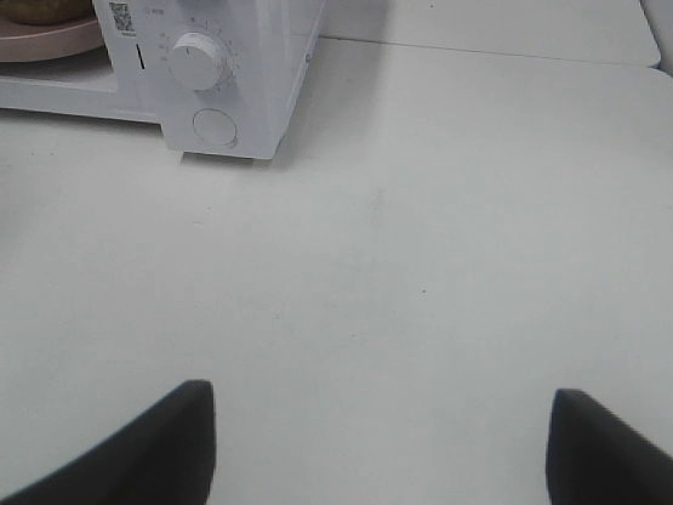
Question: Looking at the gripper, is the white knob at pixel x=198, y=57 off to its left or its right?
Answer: left

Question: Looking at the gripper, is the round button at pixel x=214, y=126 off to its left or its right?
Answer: left

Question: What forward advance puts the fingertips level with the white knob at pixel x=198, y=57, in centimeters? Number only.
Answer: 35.3

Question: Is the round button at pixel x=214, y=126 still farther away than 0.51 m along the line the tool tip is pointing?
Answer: No

